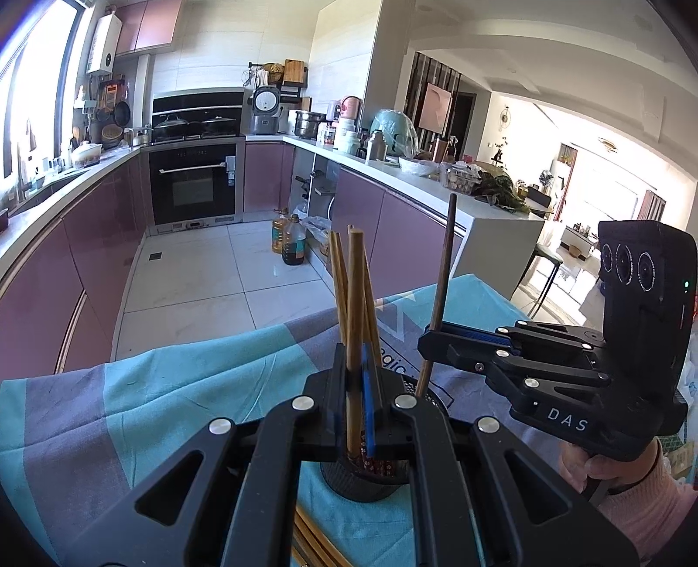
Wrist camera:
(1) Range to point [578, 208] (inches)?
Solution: 130.5 in
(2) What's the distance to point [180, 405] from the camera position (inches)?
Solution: 8.7 in
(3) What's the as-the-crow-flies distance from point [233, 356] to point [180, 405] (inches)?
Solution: 3.6 in
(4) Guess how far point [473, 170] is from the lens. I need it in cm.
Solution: 99.7 cm
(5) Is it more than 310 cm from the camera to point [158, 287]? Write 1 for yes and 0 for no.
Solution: 0
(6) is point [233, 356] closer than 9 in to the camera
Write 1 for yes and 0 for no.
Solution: 0
